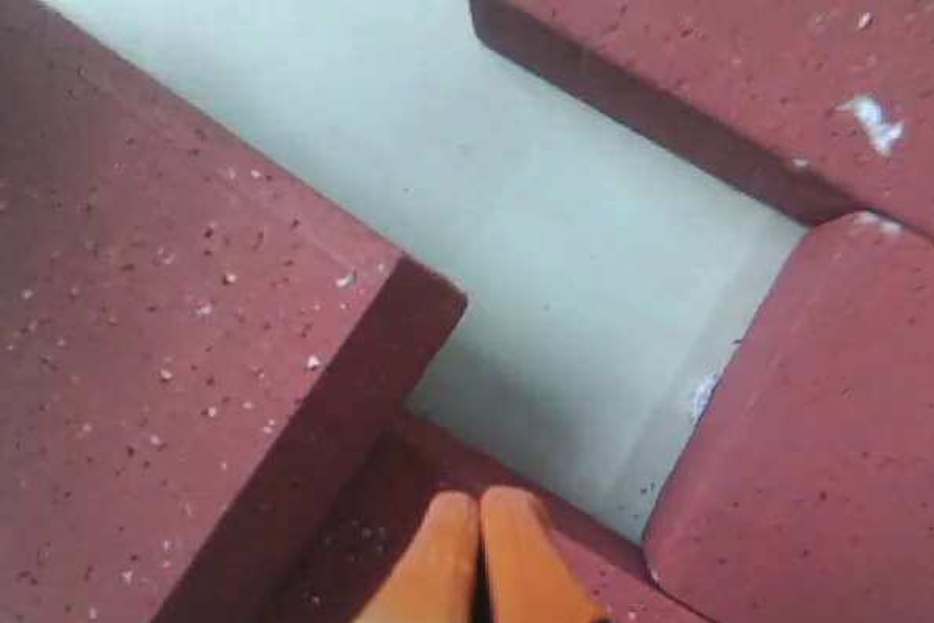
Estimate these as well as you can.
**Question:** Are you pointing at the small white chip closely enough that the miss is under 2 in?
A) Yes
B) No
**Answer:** B) No

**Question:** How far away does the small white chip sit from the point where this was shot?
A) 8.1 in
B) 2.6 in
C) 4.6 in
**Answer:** A) 8.1 in

